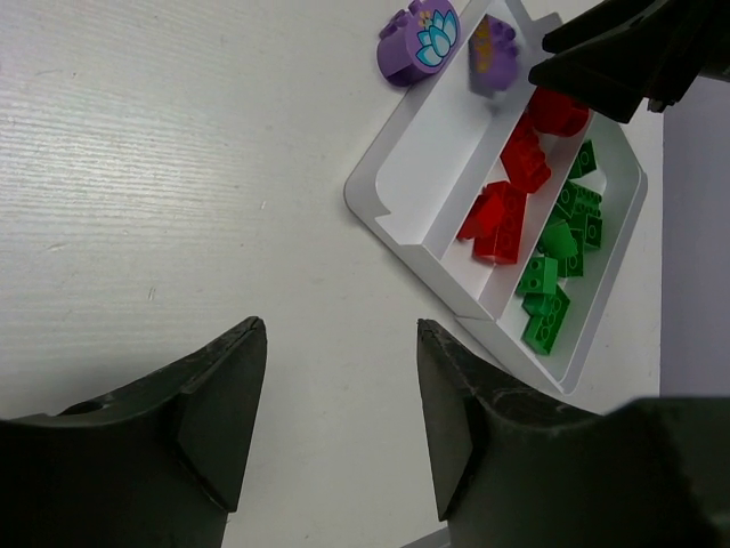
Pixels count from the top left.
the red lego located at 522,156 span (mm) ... 55
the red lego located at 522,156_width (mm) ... 36
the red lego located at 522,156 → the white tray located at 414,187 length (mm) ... 115
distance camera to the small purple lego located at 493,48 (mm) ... 362
